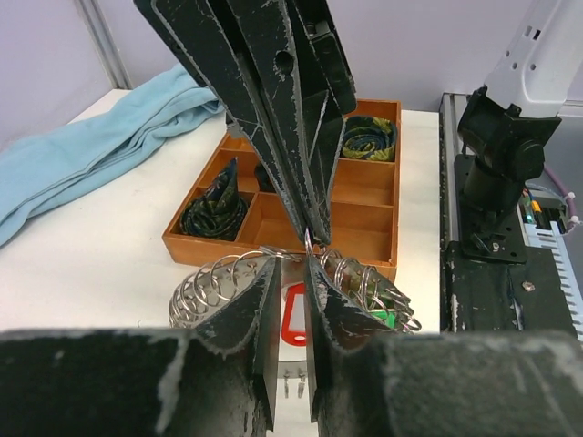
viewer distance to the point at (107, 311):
392 mm.
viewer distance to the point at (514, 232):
420 mm.
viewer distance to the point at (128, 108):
617 mm.
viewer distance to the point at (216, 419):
44 mm.
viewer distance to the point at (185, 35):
139 mm.
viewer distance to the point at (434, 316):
364 mm.
